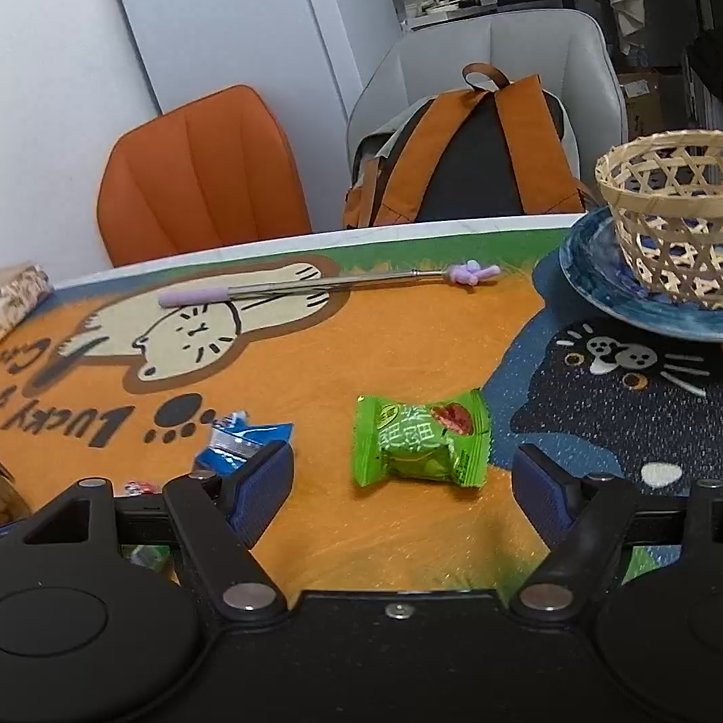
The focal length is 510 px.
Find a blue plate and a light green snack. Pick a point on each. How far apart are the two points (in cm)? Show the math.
Blue plate: at (593, 265), depth ≈ 26.2 cm
Light green snack: at (439, 440), depth ≈ 20.0 cm
Difference across the image ≈ 12.0 cm
Depth difference = 26.2 - 20.0 = 6.2 cm
Distance = sqrt(difference across the image^2 + depth difference^2) = sqrt(12.0^2 + 6.2^2) = 13.5 cm
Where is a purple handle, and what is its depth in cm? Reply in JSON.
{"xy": [179, 296], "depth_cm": 43.5}
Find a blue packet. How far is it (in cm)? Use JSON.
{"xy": [236, 440], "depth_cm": 22.2}
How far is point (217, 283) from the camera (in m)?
0.452
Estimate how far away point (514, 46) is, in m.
0.674
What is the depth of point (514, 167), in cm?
59.3
